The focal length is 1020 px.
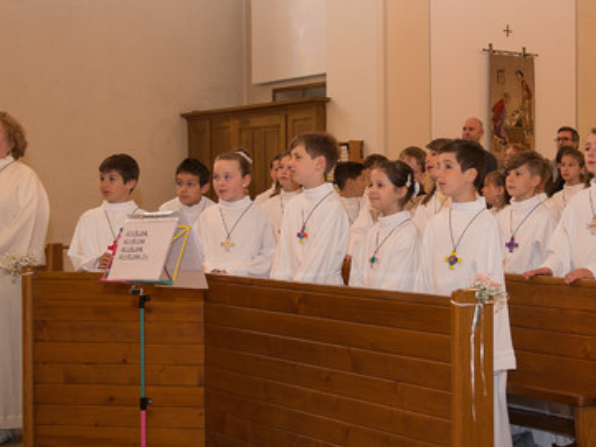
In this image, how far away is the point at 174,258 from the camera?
4.32 meters

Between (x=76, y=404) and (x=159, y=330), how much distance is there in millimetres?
528

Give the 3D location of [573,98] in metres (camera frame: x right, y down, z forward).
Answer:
(3.35, -1.53, 12.14)

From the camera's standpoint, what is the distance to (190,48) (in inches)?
524

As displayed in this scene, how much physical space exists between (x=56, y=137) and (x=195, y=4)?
8.23ft

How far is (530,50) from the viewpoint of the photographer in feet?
38.7

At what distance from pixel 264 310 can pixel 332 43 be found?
7.53m

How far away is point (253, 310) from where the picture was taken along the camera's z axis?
14.7ft

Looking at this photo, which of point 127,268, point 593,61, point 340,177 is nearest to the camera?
point 127,268

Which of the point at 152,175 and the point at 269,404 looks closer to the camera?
the point at 269,404

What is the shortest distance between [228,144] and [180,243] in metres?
8.49

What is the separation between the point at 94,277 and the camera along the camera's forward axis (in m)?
4.85

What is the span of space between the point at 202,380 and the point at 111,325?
49 cm

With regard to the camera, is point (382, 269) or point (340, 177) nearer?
point (382, 269)

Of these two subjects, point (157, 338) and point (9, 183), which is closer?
point (157, 338)

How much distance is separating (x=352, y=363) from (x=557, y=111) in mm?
8812

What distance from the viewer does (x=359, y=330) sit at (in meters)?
3.86

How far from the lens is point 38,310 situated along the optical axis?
16.2 feet

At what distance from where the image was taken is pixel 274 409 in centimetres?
434

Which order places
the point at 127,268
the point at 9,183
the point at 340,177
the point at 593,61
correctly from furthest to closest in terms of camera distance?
the point at 593,61 → the point at 340,177 → the point at 9,183 → the point at 127,268

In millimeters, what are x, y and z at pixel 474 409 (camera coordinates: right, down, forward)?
(596, 632, 3408)

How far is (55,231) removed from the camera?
40.7 ft

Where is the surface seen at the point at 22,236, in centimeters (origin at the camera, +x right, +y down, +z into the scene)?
(-148, 7, 570)
